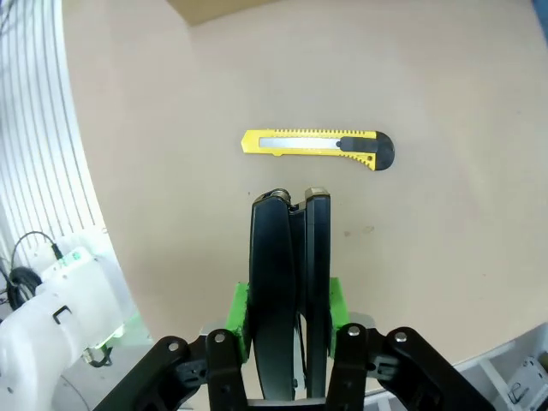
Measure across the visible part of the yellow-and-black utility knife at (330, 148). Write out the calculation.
Actual size ≈ 14.7 cm
Opposite edges: (241, 145), (394, 151)
Size in the image = √((394 - 241)² + (151 - 145)²) = 153 px
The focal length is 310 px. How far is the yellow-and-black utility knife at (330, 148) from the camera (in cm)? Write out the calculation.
Depth = focal length × actual size / size in the image = 310 × 14.7 / 153 = 29.8 cm
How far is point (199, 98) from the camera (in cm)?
29.2
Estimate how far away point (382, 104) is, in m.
0.28
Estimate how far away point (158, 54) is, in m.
0.28
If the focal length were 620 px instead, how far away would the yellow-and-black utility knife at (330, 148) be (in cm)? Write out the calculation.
Depth = focal length × actual size / size in the image = 620 × 14.7 / 153 = 59.6 cm
